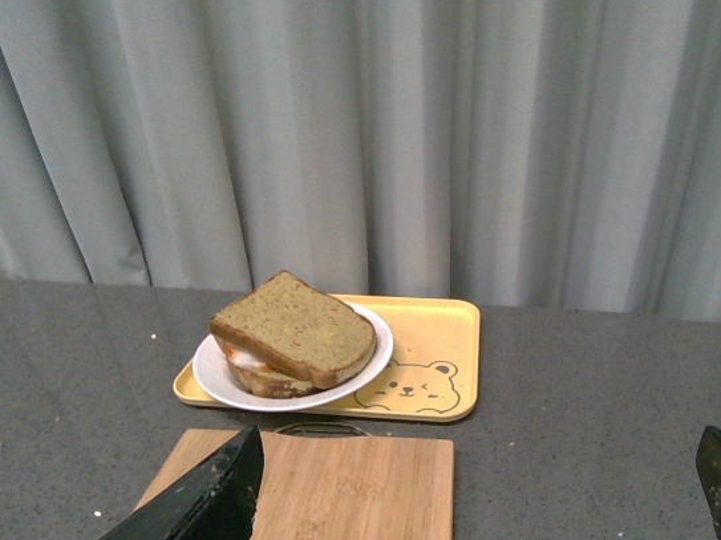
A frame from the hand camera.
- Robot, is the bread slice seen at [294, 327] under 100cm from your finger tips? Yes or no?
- Yes.
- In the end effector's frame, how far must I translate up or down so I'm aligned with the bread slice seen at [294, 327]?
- Down 19.6cm.
